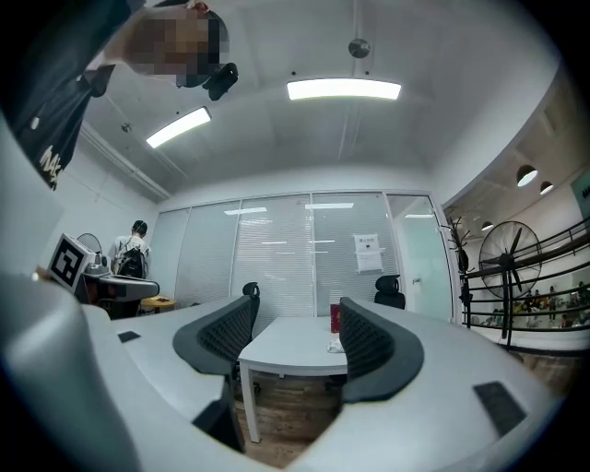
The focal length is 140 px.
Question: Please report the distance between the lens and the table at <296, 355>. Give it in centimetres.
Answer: 59.8

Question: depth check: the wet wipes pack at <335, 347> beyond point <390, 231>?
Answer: no

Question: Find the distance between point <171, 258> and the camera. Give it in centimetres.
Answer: 186.5

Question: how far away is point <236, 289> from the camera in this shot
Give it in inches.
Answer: 63.1

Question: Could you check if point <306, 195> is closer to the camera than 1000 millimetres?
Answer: no

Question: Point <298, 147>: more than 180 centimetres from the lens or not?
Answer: yes

